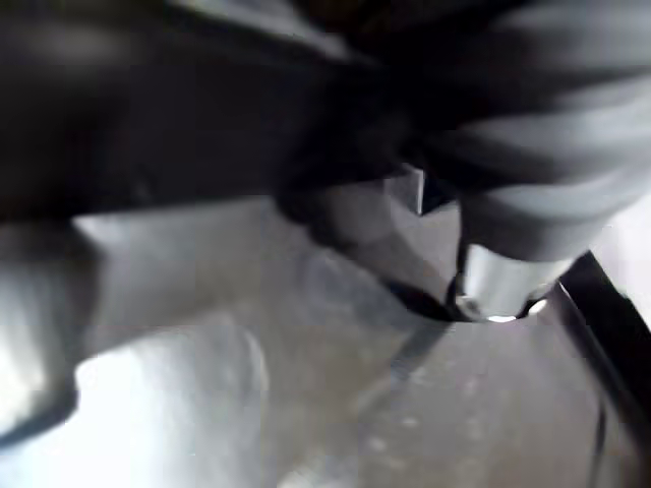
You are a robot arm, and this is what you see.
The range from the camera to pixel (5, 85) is 3 inches.
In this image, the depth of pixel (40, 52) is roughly 3 inches.
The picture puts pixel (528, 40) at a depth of 3 inches.
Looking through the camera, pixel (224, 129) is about 4 inches away.
